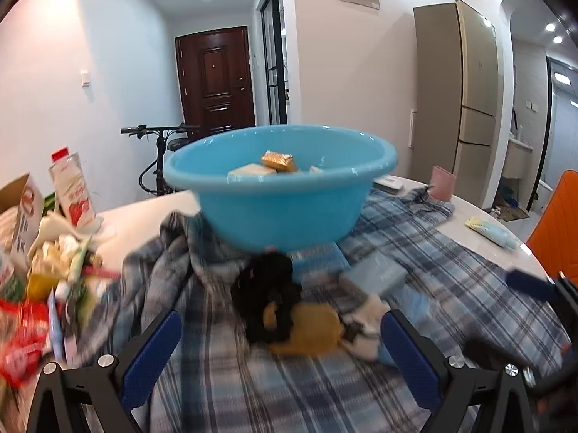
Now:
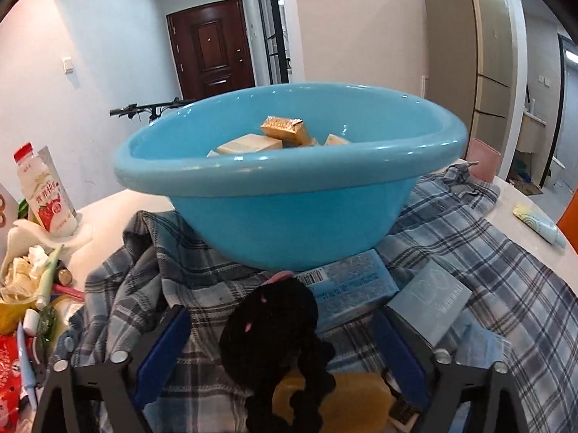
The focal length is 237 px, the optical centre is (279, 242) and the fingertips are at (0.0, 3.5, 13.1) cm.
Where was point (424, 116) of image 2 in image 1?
[375, 147]
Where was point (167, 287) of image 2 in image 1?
[194, 259]
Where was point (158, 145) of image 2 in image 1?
[188, 164]
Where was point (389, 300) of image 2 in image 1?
[342, 271]
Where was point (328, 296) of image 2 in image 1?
[301, 267]
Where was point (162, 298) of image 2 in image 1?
[190, 267]
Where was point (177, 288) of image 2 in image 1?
[201, 260]
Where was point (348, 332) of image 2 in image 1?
[316, 294]
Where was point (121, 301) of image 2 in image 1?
[160, 268]
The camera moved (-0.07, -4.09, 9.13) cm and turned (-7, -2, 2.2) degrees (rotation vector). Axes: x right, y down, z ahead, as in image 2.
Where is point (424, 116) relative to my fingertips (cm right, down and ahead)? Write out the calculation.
Match in image 1: (375, 147)
Lens distortion: too large to triangulate
Depth ≈ 16.8 cm
Right of the camera ≈ 13.7 cm
Down from the camera ≈ -11.9 cm
Offset = (right, down, depth) - fingertips = (13.7, -11.9, 16.8) - (0.0, 3.5, 13.1) = (13.7, -15.4, 3.7) cm
Between the fingers? no
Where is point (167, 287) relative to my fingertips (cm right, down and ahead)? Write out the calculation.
Match in image 1: (194, 259)
Lens distortion: significant, but it mostly cancels in the depth
With the camera's turn undone = (194, 259) rotated by (7, 2, -2.2) degrees = (204, 233)
Shift in y = 233 - 287 = -54 px
Pixels from centre = 233 - 242 = -9 px
Depth = (focal length * move down - pixels from centre * move ahead) / shift = (237 * (-4.09) - (-9) * 9.13) / (-54) = (-969.33 - (-82.17)) / (-54) = -887.16 / (-54) = 16.4 cm
Right of the camera ≈ -8.5 cm
Down from the camera ≈ 3.4 cm
Offset = (right, down, depth) - fingertips = (-8.5, 3.4, 16.4) - (0.0, 3.5, 13.1) = (-8.5, -0.1, 3.3) cm
Between the fingers? no
